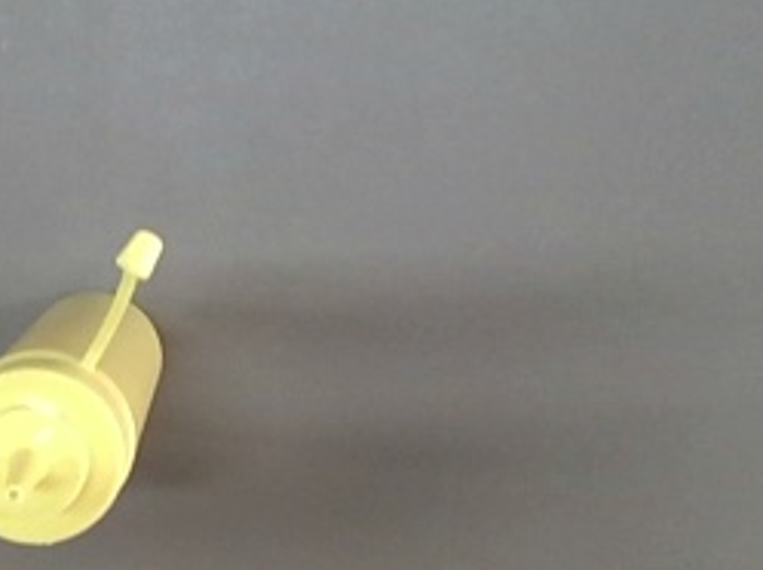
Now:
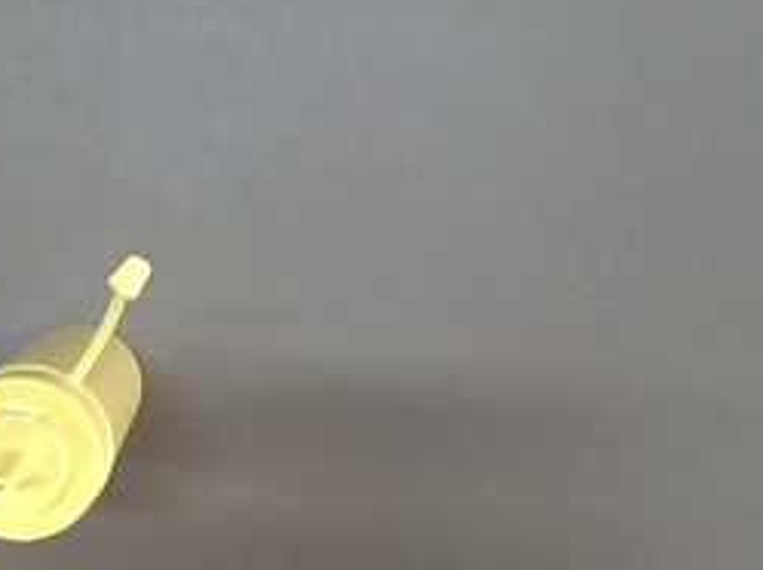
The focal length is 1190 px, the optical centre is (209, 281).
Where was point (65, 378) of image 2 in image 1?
[78, 364]
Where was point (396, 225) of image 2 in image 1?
[425, 163]
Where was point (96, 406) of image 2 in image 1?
[113, 390]
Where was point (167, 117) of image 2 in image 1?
[168, 63]
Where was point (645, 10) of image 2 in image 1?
out of view
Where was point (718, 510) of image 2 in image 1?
out of view
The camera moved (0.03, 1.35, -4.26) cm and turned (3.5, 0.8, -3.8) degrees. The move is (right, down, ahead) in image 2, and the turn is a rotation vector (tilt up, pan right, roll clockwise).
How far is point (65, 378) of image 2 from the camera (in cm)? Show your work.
In image 1: (78, 364)
Lens distortion: small
With the camera's turn undone = (78, 364) rotated by (-3.5, -0.8, 3.8) degrees = (53, 428)
Parallax in y = 428 − 378 = 50 px
Pixels from centre = 428 − 281 = 147 px
Depth = (focal length × move down − pixels from centre × move ahead) / parallax = (1190 × 1.35 − 147 × (-4.26)) / 50 = (1606.5 − (-626.22)) / 50 = 2232.72 / 50 = 44.7 cm
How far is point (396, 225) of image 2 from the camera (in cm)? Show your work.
In image 1: (425, 163)
Lens distortion: small
With the camera's turn undone = (425, 163) rotated by (-3.5, -0.8, 3.8) degrees = (412, 250)
Parallax in y = 250 − 225 = 25 px
Pixels from centre = 250 − 281 = -31 px
Depth = (focal length × move down − pixels from centre × move ahead) / parallax = (1190 × 1.35 − (-31) × (-4.26)) / 25 = (1606.5 − 132.06) / 25 = 1474.44 / 25 = 59.0 cm
